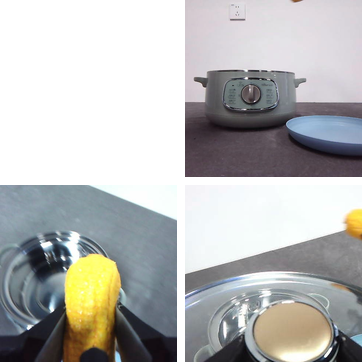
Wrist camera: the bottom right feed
Find the distance between the spot at pixel [249, 313] and the spot at pixel [280, 338]. Answer in inches. A rough figure will do.
=> 3 inches
Which is the more distant of the spot at pixel [250, 335] and the spot at pixel [204, 239]?
=> The spot at pixel [204, 239]
Estimate the camera's range to the spot at pixel [322, 226]. Answer in inches. A rough figure will do.
=> 43 inches
From where this photo was taken, how far away is the spot at pixel [308, 209], in inches? A rough figure will do.
=> 39 inches
